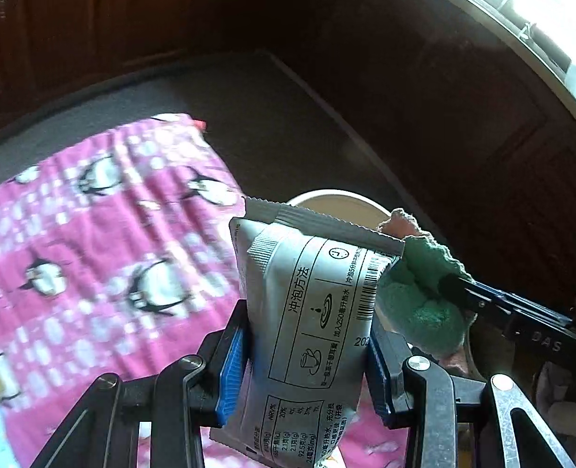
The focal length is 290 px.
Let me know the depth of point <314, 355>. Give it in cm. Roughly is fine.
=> 9 cm
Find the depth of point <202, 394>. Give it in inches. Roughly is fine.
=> 3 in
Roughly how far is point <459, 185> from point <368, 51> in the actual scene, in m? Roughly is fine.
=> 0.61 m
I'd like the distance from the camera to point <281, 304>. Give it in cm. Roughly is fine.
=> 9 cm
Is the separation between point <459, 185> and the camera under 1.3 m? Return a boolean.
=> true
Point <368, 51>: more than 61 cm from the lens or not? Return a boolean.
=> true
